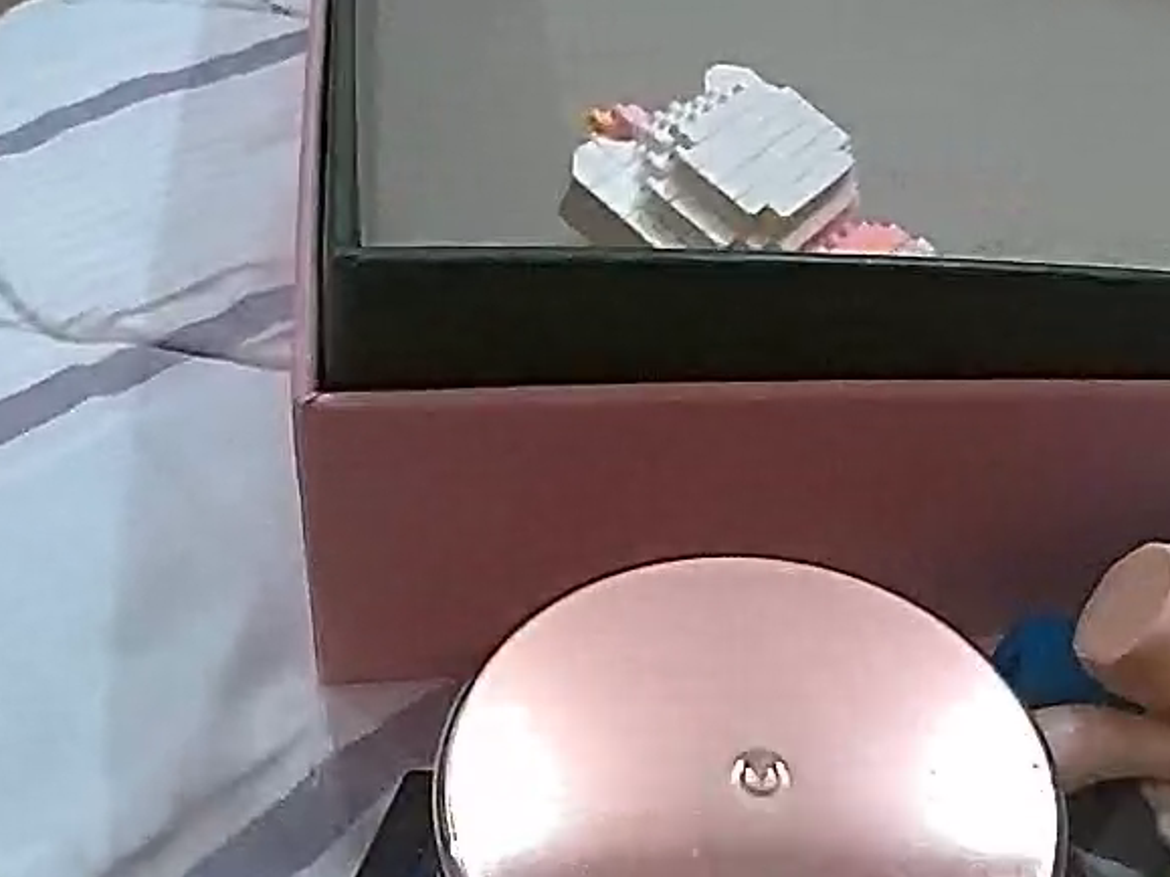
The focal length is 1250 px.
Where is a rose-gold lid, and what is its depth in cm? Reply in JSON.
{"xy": [750, 815], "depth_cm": 8.5}
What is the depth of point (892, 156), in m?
0.225
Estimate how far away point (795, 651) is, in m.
0.096
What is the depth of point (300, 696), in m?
0.131
